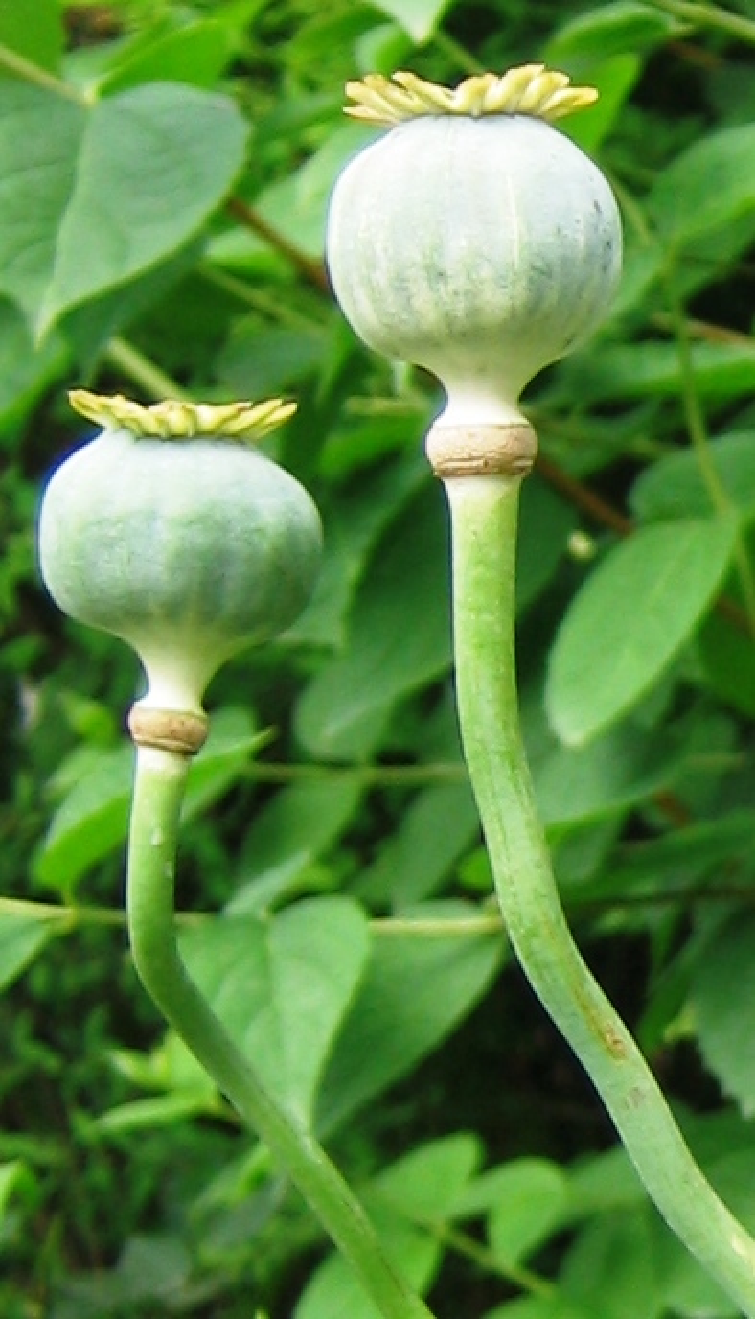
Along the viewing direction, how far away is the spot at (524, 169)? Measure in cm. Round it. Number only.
46
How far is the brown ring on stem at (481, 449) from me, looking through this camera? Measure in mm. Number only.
463
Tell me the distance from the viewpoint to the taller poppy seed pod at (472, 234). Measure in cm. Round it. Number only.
46
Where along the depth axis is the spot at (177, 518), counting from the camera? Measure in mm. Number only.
478
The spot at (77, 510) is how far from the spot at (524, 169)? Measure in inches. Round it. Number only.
3
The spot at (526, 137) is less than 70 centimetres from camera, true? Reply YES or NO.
YES
